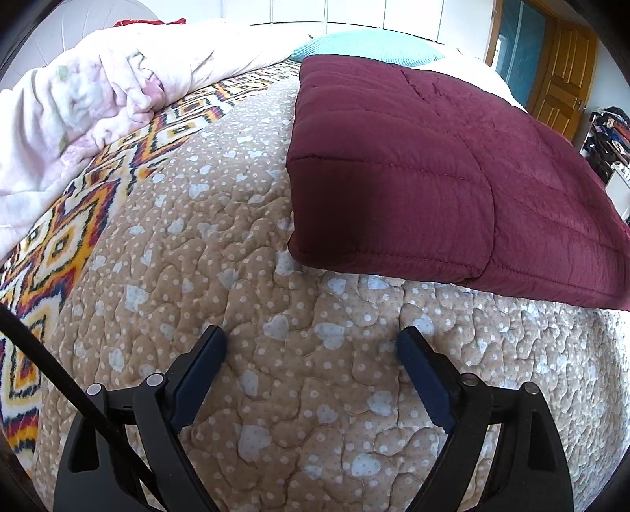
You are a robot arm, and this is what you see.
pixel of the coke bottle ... Not in this picture
the maroon quilted garment at pixel (452,165) to the point at (405,130) straight line ... 2.8 centimetres
tan quilted bedspread pixel ... (243,275)
